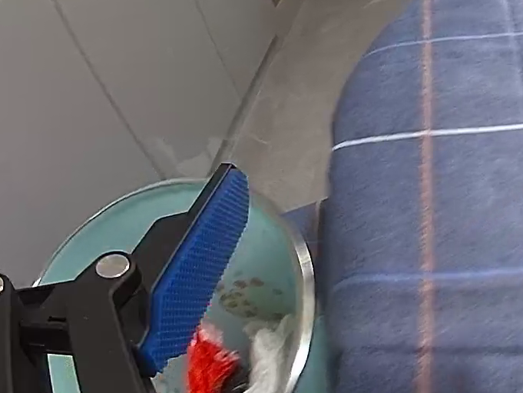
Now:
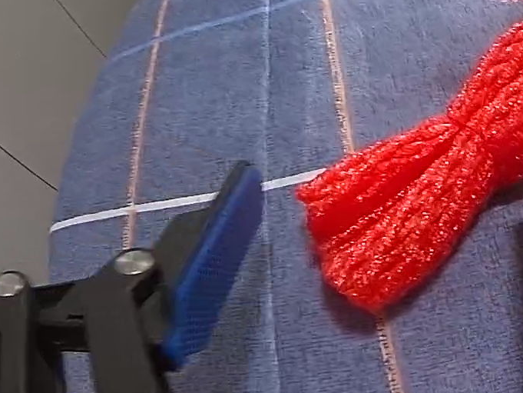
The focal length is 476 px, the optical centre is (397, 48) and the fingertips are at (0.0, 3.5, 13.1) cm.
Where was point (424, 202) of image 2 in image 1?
out of view
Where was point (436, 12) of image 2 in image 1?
out of view
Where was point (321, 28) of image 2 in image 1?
out of view
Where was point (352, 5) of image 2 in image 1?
out of view
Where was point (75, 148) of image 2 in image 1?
[360, 97]
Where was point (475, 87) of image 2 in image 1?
out of view
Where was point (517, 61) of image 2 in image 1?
out of view
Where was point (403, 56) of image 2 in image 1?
out of view
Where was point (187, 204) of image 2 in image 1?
[471, 132]
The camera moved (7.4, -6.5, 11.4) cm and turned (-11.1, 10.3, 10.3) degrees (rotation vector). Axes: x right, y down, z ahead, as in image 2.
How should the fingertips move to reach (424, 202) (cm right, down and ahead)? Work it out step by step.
Match in image 1: out of view, so can't triangulate
Estimated depth ≈ 11.8 cm
Right of the camera ≈ 0.7 cm
Down from the camera ≈ 4.0 cm
Offset = (right, down, depth) − fingertips = (0.7, 4.0, 11.8) − (0.0, 3.5, 13.1) = (0.7, 0.5, -1.3) cm
Between the fingers? yes
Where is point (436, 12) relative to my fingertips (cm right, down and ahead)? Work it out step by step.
Match in image 1: out of view, so can't triangulate
Estimated depth ≈ 19.6 cm
Right of the camera = (x − centre x) × depth / focal length = (436 − 397) × 19.6 / 476 = 1.6 cm
Down from the camera = (y − centre y) × depth / focal length = (12 − 48) × 19.6 / 476 = -1.5 cm
Offset = (right, down, depth) − fingertips = (1.6, -1.5, 19.6) − (0.0, 3.5, 13.1) = (1.6, -5.0, 6.5) cm
Between the fingers? no
